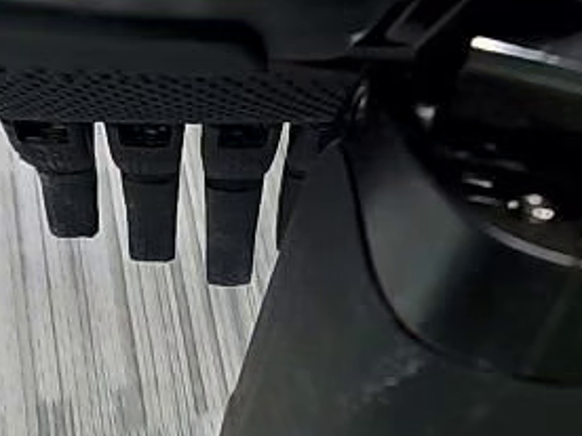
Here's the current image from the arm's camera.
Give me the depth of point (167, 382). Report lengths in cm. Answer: Around 48.1 cm.
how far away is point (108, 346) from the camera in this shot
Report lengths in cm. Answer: 49.0 cm.
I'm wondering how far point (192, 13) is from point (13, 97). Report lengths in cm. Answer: My estimate is 3.5 cm.
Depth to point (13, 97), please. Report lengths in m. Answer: Somewhere near 0.077 m.
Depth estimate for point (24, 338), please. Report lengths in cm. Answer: 49.1 cm or so.
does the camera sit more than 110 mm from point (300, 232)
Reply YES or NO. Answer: NO
